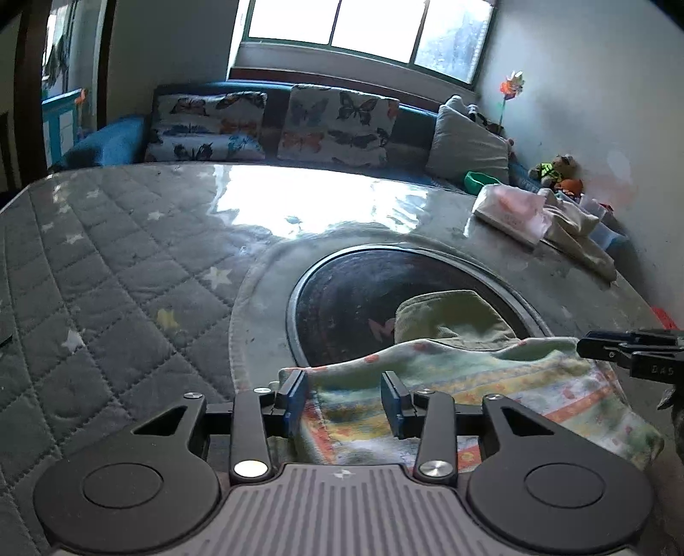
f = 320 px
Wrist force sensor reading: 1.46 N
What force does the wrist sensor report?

1.46 N

Based on this photo, what's the distance between point 402,127 and the striped cloth at 491,385 (cm)? Number only.

184.5

Along the viewing direction, how far away is the striped cloth at 491,385 (cm)? Number only.

19.4

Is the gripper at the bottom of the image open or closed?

Open

What depth does the camera see point 486,82 at (cm)? Number only.

211.1

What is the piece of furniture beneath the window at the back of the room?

A blue sofa

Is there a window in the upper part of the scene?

Yes, there is a window in the upper part of the scene.

